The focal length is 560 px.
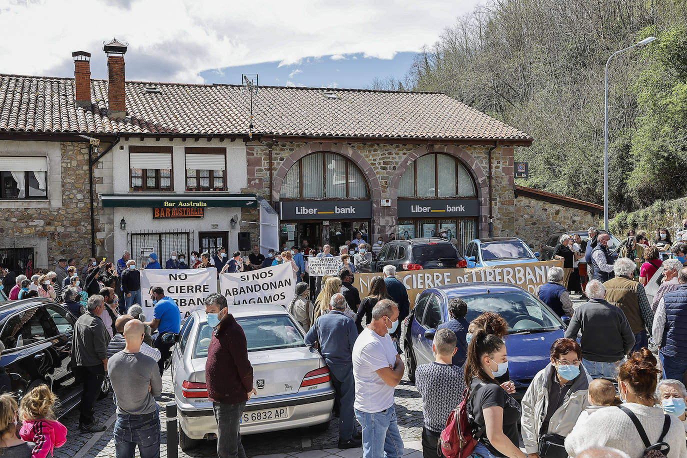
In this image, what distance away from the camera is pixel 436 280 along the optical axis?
12.1 meters

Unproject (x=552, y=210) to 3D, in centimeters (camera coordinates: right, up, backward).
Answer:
(904, 79, -2416)

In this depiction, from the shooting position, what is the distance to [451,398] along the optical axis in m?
4.14

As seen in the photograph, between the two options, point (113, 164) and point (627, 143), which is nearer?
point (113, 164)

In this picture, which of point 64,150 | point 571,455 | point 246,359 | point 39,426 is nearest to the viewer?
point 571,455

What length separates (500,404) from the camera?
11.5 feet

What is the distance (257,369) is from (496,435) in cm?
315

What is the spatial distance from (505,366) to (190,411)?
332cm

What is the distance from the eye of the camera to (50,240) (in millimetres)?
18906

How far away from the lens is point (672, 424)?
321 centimetres

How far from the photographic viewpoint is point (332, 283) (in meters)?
7.16

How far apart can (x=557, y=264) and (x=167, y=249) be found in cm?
1346

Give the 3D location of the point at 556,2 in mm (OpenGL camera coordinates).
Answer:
(16376, 17412, -42812)

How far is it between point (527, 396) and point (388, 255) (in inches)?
490

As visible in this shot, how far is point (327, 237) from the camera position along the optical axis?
2225 centimetres

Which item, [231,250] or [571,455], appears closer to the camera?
[571,455]

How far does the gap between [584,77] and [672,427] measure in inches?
1532

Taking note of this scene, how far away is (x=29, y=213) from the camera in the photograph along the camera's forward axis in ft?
61.5

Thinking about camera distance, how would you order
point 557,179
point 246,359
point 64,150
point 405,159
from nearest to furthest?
point 246,359 → point 64,150 → point 405,159 → point 557,179

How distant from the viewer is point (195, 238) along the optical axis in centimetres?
2033

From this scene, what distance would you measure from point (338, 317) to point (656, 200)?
28.6 metres

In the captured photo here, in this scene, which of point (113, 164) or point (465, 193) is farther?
point (465, 193)

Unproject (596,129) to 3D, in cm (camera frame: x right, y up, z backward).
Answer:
(1506, 590, -3316)
